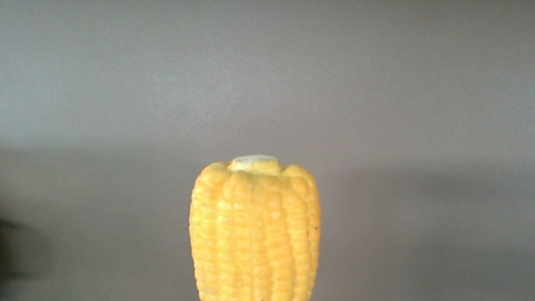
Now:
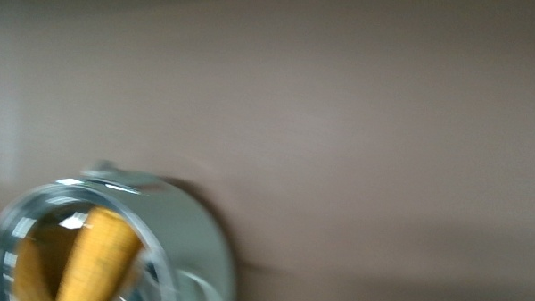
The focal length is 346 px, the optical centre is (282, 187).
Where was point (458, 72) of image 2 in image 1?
[161, 18]
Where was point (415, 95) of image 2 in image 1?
[123, 43]
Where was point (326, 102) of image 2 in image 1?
[44, 51]
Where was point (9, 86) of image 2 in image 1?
out of view
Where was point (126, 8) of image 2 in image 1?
out of view
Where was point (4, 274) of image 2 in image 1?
out of view
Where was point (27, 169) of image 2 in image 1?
out of view
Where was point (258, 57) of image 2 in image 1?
out of view
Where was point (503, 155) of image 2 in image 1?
[206, 107]
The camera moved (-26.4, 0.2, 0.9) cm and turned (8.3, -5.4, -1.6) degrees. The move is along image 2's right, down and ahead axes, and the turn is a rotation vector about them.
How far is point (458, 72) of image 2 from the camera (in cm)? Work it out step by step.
Same point in image 1: (161, 18)
Lens distortion: small
With the camera's turn undone = (161, 18) rotated by (-8.3, 5.4, 1.6) degrees = (206, 77)
Shift in x = 206 - 458 = -252 px
Pixels from centre = 206 - 282 = -76 px
Depth = (focal length * move right - pixels from centre * move ahead) / shift = (346 * (-26.4) - (-76) * 0.9) / (-252) = (-9134.4 - (-68.4)) / (-252) = -9066 / (-252) = 36.0 cm
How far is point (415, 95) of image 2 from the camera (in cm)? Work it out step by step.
Same point in image 1: (123, 43)
Lens distortion: small
With the camera's turn undone = (123, 43) rotated by (-8.3, 5.4, 1.6) degrees = (170, 99)
Shift in x = 170 - 415 = -245 px
Pixels from centre = 170 - 282 = -112 px
Depth = (focal length * move right - pixels from centre * move ahead) / shift = (346 * (-26.4) - (-112) * 0.9) / (-245) = (-9134.4 - (-100.8)) / (-245) = -9033.6 / (-245) = 36.9 cm
